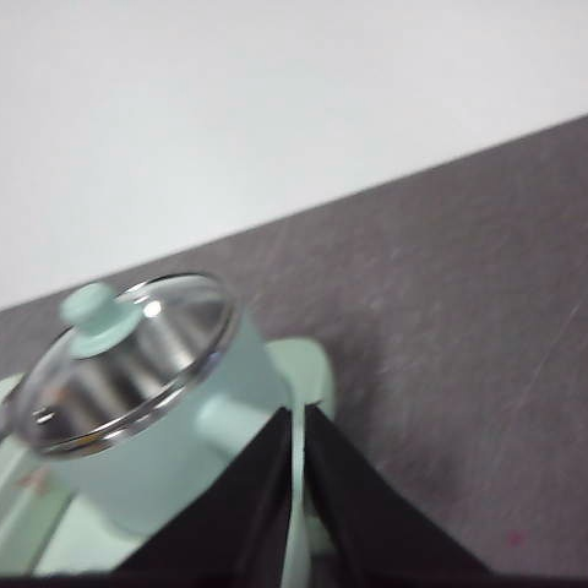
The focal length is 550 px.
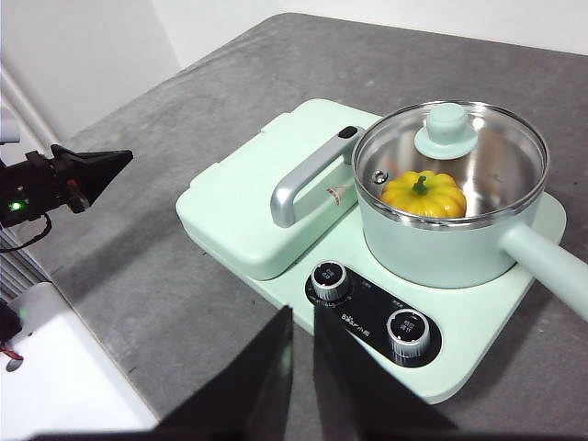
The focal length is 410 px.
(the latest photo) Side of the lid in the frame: right.
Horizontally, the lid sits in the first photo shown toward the left.
